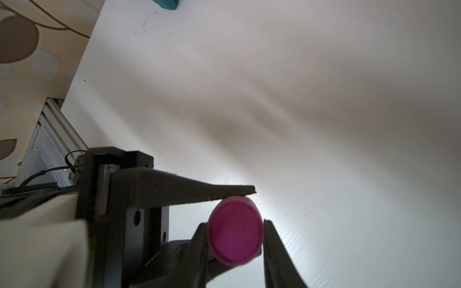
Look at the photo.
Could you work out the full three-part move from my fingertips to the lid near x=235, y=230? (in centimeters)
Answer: 0.2 centimeters to the right / 1.2 centimeters up / 0.6 centimeters back.
